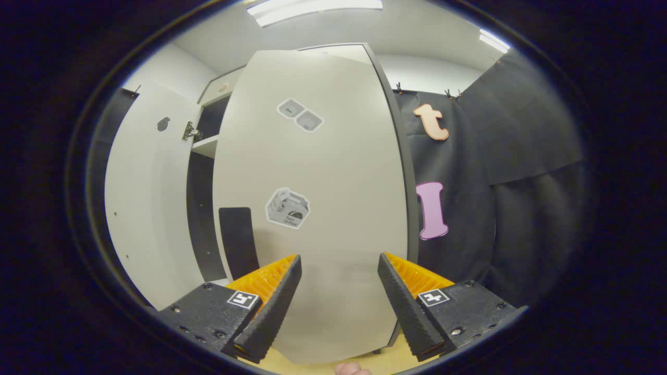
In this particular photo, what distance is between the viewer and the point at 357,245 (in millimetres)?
215

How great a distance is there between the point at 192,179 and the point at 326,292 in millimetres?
447

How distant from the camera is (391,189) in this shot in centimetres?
22.4

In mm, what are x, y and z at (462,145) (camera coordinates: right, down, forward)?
(733, -306, 715)

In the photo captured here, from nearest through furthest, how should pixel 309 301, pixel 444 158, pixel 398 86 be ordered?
pixel 309 301, pixel 444 158, pixel 398 86

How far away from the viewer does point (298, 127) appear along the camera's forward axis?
0.762 ft

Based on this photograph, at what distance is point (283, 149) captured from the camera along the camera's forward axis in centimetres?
22.7

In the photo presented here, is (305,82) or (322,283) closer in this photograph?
(322,283)

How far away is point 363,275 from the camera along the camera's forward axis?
0.210 meters

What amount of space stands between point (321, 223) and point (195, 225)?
14.86 inches

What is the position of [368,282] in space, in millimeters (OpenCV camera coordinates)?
(49, 150, 208)

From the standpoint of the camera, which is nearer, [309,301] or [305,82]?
[309,301]

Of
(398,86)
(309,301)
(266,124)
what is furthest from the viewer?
(398,86)

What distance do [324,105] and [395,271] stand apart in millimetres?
270

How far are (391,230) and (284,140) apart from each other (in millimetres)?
214

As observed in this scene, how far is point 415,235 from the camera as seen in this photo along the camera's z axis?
0.218m

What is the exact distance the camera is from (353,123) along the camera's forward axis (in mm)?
235

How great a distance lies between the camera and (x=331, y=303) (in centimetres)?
20.4

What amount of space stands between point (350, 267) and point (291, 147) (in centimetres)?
21.2

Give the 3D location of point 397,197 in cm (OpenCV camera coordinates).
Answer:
(8.8, 0.9, 22.3)

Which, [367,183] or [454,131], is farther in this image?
[454,131]

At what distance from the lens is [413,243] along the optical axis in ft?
0.708

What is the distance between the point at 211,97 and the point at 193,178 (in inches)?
10.90
